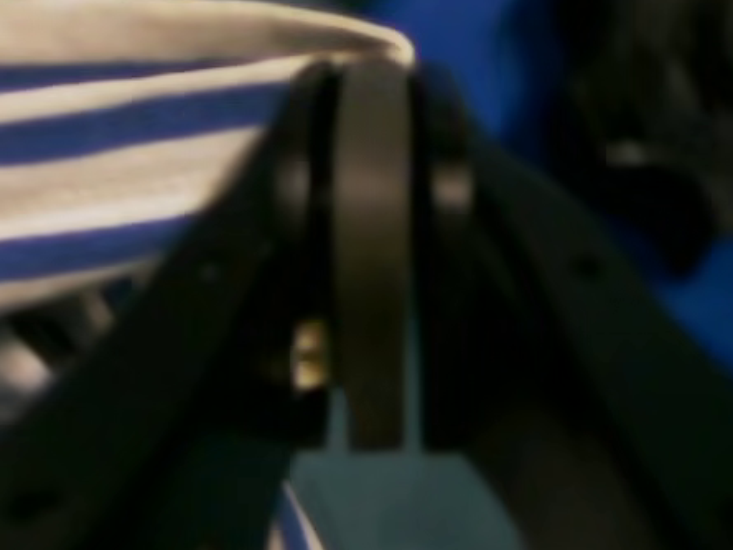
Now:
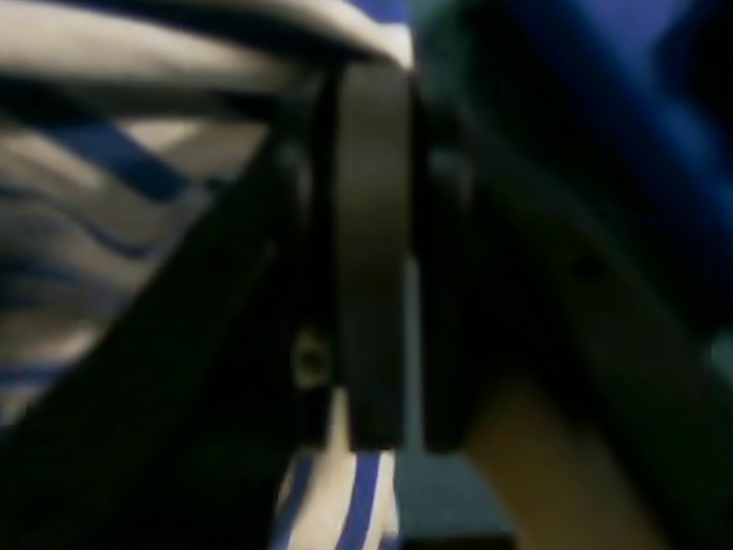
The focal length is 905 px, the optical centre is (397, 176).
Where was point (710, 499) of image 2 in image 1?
on the gripper
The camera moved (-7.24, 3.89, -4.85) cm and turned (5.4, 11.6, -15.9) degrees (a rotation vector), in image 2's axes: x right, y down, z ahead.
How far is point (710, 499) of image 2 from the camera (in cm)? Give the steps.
Same point in image 1: it moves with the camera, so can't triangulate
Depth ≈ 5.8 cm
